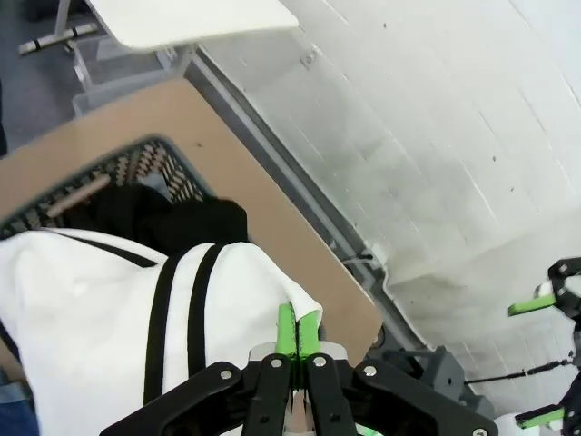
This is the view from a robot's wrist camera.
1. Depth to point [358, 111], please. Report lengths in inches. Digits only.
56.8
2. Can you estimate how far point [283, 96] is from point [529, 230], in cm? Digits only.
137.4
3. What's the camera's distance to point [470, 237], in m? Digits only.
1.381
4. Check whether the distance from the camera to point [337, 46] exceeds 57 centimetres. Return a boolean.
True
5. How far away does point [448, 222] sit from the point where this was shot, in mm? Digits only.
1426
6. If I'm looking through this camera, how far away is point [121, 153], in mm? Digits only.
304
